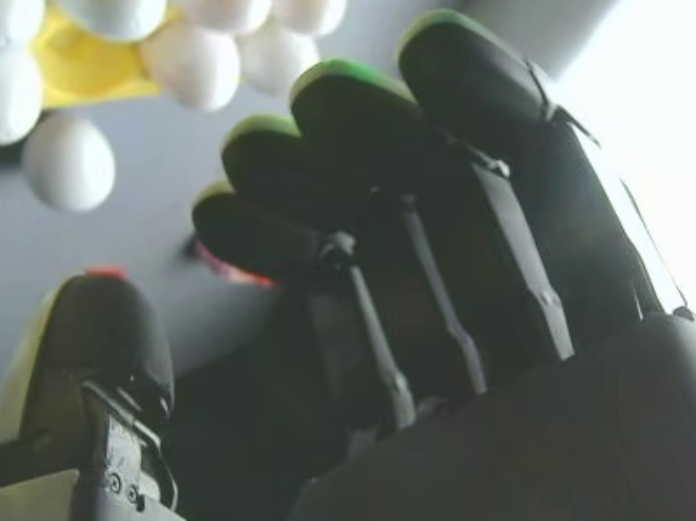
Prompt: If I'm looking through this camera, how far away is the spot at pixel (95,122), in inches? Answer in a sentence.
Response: Looking through the camera, the spot at pixel (95,122) is about 12 in away.

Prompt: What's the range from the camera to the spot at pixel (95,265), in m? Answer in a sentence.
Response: The estimated depth of the spot at pixel (95,265) from the camera is 0.43 m.

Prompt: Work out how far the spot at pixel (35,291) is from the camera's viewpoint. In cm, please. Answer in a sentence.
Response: From the viewpoint of this photo, the spot at pixel (35,291) is 42 cm away.

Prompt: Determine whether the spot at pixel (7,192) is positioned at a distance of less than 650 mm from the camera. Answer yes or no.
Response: yes

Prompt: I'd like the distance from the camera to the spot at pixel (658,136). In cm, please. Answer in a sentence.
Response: The z-distance from the camera to the spot at pixel (658,136) is 36 cm.

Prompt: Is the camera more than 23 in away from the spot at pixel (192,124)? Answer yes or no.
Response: no

